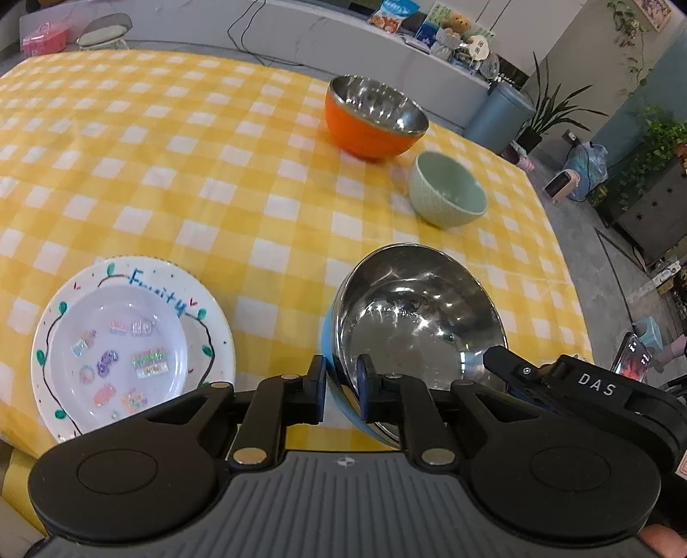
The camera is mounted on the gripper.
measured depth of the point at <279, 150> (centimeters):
32.2
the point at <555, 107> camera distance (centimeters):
140.2
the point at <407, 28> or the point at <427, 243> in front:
point at <427, 243>
